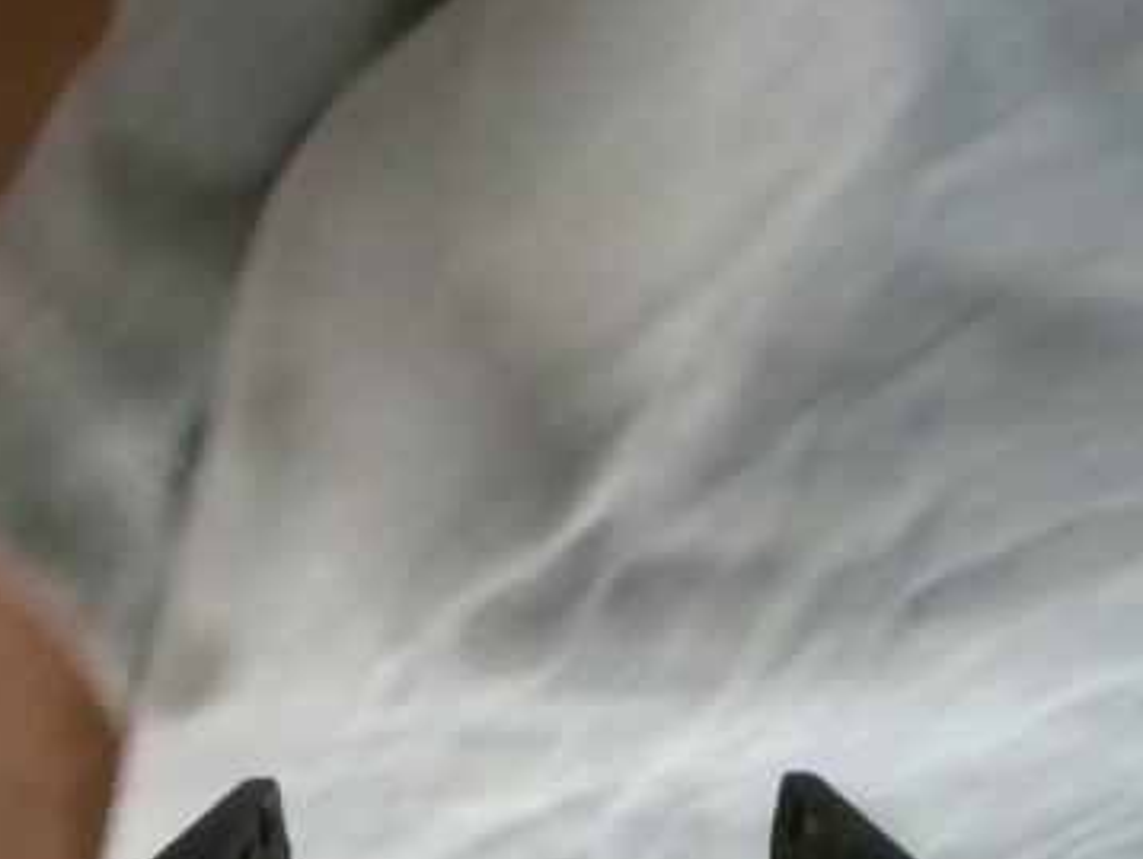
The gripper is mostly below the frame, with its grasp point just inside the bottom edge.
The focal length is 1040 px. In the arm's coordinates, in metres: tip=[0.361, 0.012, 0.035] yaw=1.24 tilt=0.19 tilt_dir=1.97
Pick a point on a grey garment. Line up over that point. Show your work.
Grey garment: pixel (879, 381)
Going straight down, the gripper lands at: (484, 605)
Gap right in the image ≈ 0.052 m
Gap up in the image ≈ 0.030 m
Image right, in the arm's axes = (cos(yaw), sin(yaw)) = (cos(1.24), sin(1.24)) = (0.325, 0.946)
Image up, in the arm's axes = (-sin(yaw), cos(yaw)) = (-0.946, 0.325)
Move = gap right × image right + gap up × image up = 0.052 × (0.325, 0.946) + 0.030 × (-0.946, 0.325) = (-0.011, 0.059) m
Goal = tip + move = (0.361, 0.012) + (-0.011, 0.059) = (0.350, 0.071) m
Distance to move = √((-0.011)² + 0.059²) = 0.060 m
Lined up already (within 0.02 m)? 0.060 ≥ 0.02, so no
